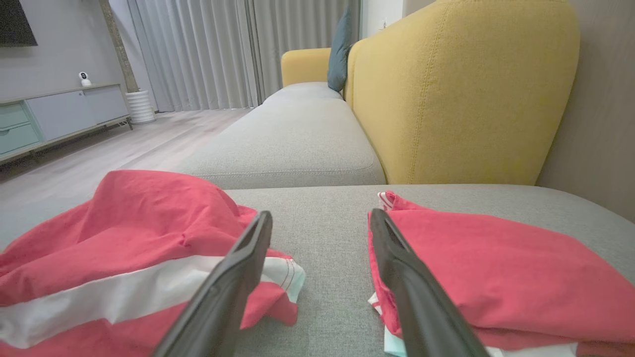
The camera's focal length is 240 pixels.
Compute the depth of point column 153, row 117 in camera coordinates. ~309.7 centimeters.
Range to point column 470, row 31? ~39.6 centimeters.
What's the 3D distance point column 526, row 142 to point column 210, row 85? ~391.1 centimeters.
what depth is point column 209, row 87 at ~350.4 centimeters.
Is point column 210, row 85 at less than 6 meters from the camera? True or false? True.
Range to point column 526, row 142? ~46.9 centimeters.
